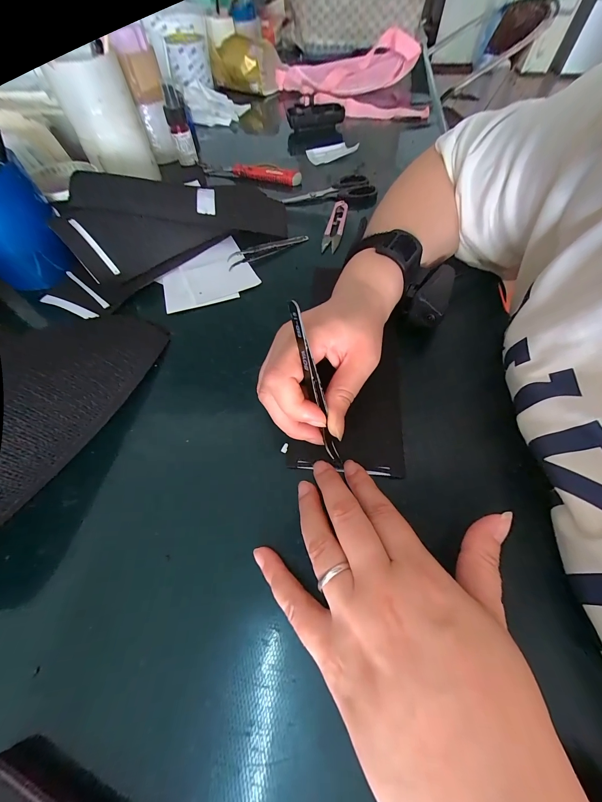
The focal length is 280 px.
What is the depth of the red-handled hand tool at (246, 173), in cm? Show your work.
Edges: (202, 165), (301, 179)
True span across the line of sight: about 16.2 cm
Span in the image = sqrt((301 - 202)^2 + (179 - 165)^2) = 100 px
Depth = focal length * true span / span in the image = 280 * 16.2 / 100 = 45.4 cm
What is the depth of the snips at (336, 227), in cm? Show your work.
Edges: (341, 200), (323, 253)
True span across the line of sight: about 7.3 cm
Span in the image = sqrt((341 - 323)^2 + (253 - 200)^2) = 56 px
Depth = focal length * true span / span in the image = 280 * 7.3 / 56 = 36.5 cm
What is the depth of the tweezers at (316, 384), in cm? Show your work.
Edges: (288, 304), (335, 466)
True span across the line of sight: about 10.7 cm
Span in the image = sqrt((335 - 288)^2 + (466 - 304)^2) = 169 px
Depth = focal length * true span / span in the image = 280 * 10.7 / 169 = 17.7 cm
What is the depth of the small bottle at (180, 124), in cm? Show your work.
Edges: (167, 82), (192, 166)
True span across the line of sight: about 13.9 cm
Span in the image = sqrt((192 - 167)^2 + (166 - 82)^2) = 88 px
Depth = focal length * true span / span in the image = 280 * 13.9 / 88 = 44.2 cm
